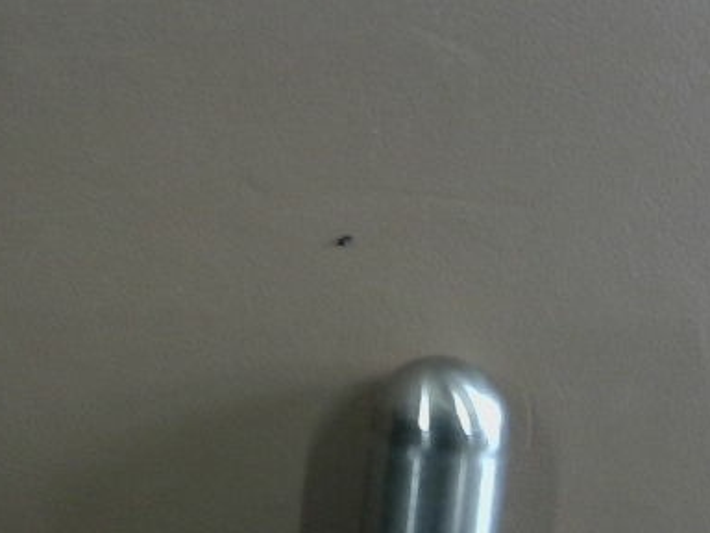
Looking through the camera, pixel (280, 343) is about 16 centimeters away.
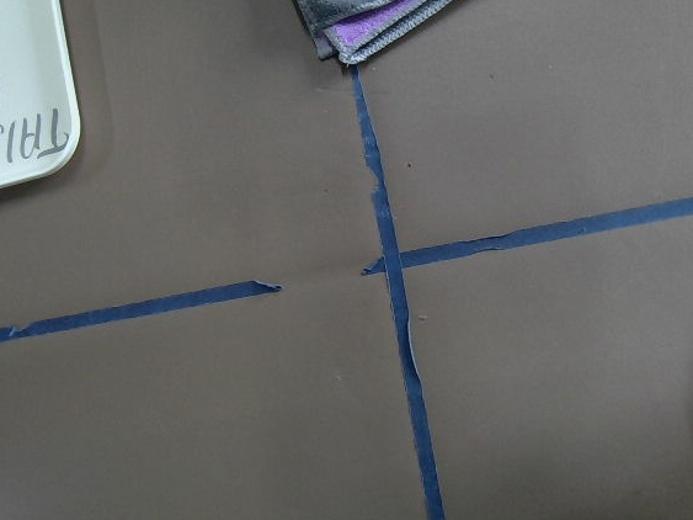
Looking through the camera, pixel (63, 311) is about 40 centimeters away.
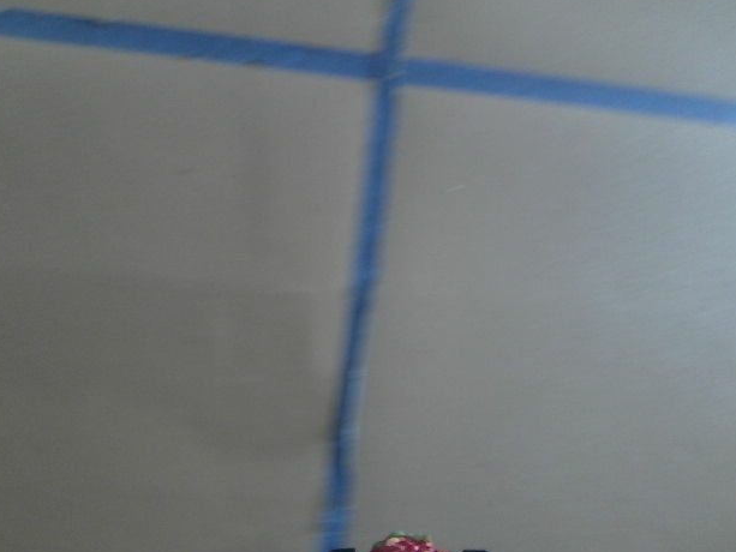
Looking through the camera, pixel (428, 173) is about 21 centimeters away.
